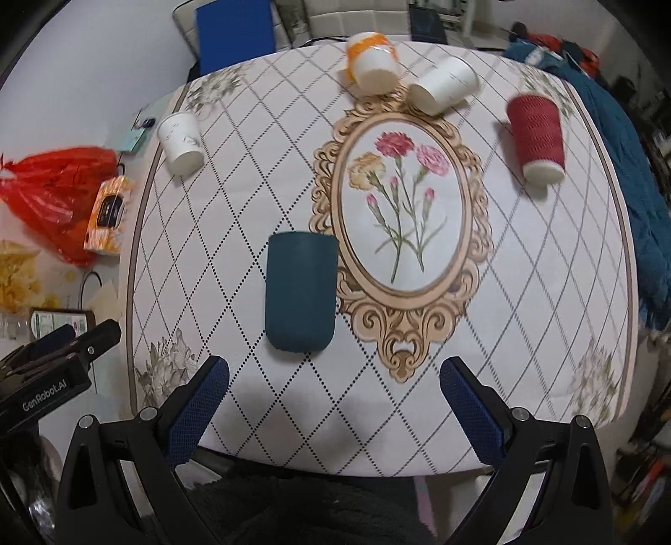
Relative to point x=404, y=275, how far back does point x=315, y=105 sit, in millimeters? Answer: About 42 mm
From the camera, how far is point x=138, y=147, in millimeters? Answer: About 374 mm
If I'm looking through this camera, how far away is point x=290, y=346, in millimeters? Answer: About 231 mm
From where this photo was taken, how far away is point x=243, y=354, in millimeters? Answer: About 286 mm
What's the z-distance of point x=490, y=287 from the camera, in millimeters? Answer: About 250 mm
